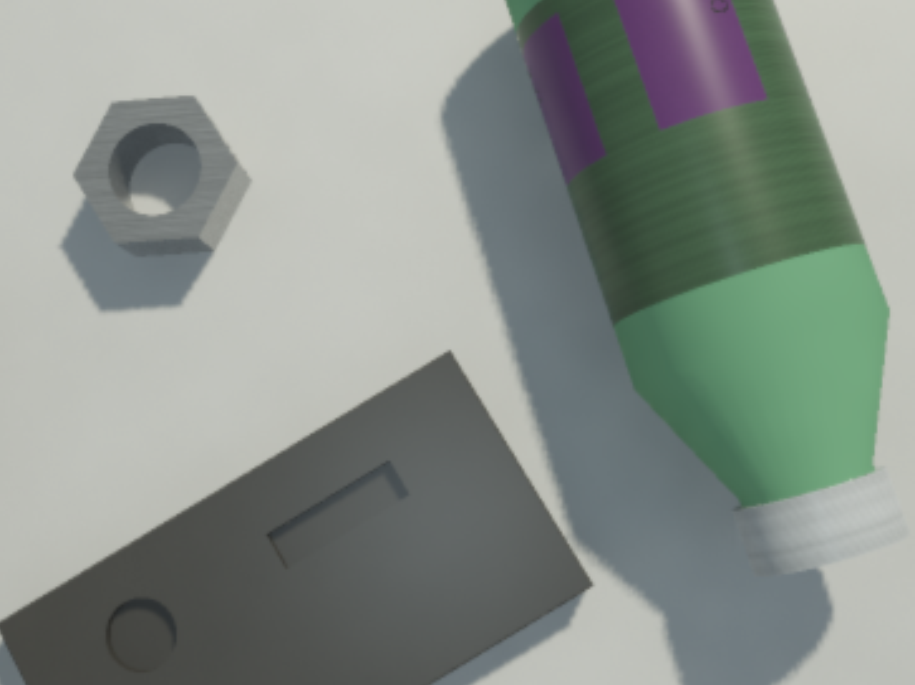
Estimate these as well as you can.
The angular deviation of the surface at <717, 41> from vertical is 75°.
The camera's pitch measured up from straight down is 7°.
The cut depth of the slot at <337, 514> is 4 millimetres.
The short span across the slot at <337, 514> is 8 millimetres.
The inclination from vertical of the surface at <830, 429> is 62°.
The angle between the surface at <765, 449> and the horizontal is 38°.
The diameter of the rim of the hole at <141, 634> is 15 millimetres.
